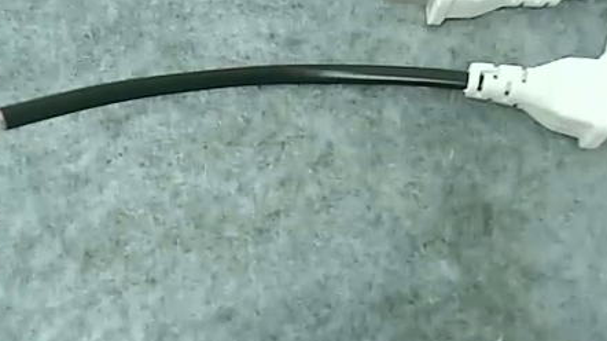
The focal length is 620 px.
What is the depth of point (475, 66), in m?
0.168
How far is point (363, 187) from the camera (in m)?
0.168
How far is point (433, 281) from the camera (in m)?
0.160
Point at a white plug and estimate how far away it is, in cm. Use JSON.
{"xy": [570, 94], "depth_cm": 16.4}
